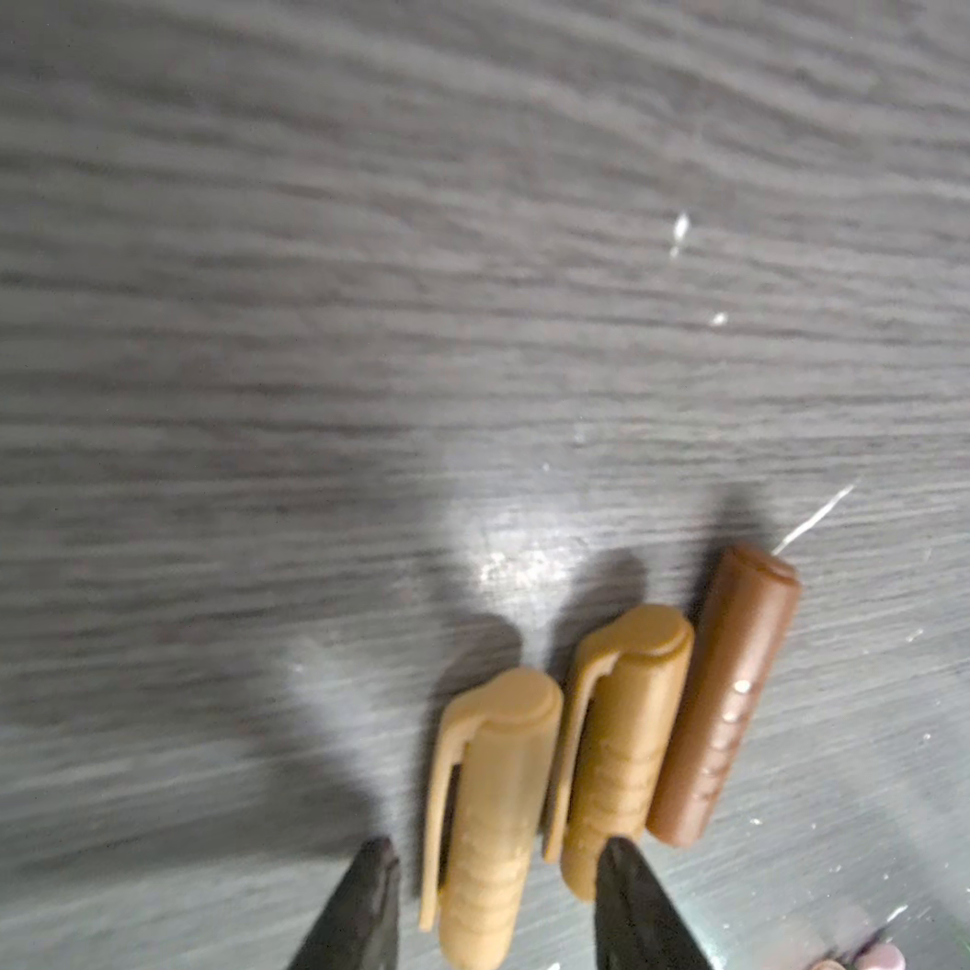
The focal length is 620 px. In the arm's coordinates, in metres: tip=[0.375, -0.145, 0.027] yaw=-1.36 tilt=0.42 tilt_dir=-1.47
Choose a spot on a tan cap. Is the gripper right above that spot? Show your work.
Tan cap: pixel (491, 820)
Going straight down, the gripper lands at: (486, 878)
Offset right in the picture ≈ 0.001 m
Offset up in the picture ≈ 0.012 m
Picture right, in the arm's axes = (cos(yaw), sin(yaw)) = (cos(-1.36), sin(-1.36)) = (0.209, -0.978)
Picture up, in the arm's axes = (-sin(yaw), cos(yaw)) = (0.978, 0.209)
Move = offset right * picture right + offset up * picture up = 0.001 * (0.209, -0.978) + 0.012 * (0.978, 0.209) = (0.012, 0.002) m
New position = tip + move = (0.375, -0.145) + (0.012, 0.002) = (0.387, -0.143) m
Length of the move = sqrt(0.012^2 + 0.002^2) = 0.012 m
Lined up (within 0.02 m)? 0.012 < 0.02, so yes
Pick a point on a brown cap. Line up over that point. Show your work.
Brown cap: pixel (725, 696)
Going straight down, the gripper lands at: (486, 878)
Offset right in the picture ≈ 0.041 m
Offset up in the picture ≈ 0.020 m
Picture right, in the arm's axes = (cos(yaw), sin(yaw)) = (cos(-1.36), sin(-1.36)) = (0.209, -0.978)
Picture up, in the arm's axes = (-sin(yaw), cos(yaw)) = (0.978, 0.209)
Move = offset right * picture right + offset up * picture up = 0.041 * (0.209, -0.978) + 0.020 * (0.978, 0.209) = (0.028, -0.036) m
New position = tip + move = (0.375, -0.145) + (0.028, -0.036) = (0.403, -0.181) m
Length of the move = sqrt(0.028^2 + (-0.036)^2) = 0.046 m
Lined up before the move (within 0.02 m)? 0.046 >= 0.02, so no
